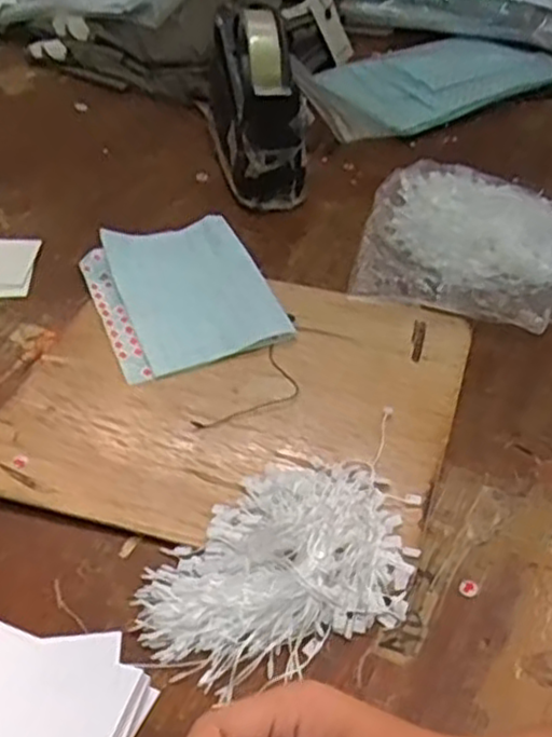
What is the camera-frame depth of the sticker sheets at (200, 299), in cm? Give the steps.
Opposite edges: (99, 316), (255, 264)
Real size across the view ≈ 12.4 cm
Apparent size = √((255 - 99)² + (316 - 264)²) = 164 px
Focal length ≈ 760 px
Distance = focal length · real size / apparent size = 760 · 12.4 / 164 = 57.5 cm
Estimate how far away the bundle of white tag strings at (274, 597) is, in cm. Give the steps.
Opposite edges: (141, 645), (399, 513)
Real size across the view ≈ 15.8 cm
Apparent size = √((399 - 141)² + (645 - 513)²) = 290 px
Distance = focal length · real size / apparent size = 760 · 15.8 / 290 = 41.4 cm
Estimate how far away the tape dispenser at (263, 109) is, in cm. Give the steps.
Opposite edges: (245, 7), (267, 212)
Real size across the view ≈ 17.9 cm
Apparent size = √((267 - 245)² + (212 - 7)²) = 206 px
Distance = focal length · real size / apparent size = 760 · 17.9 / 206 = 66.0 cm
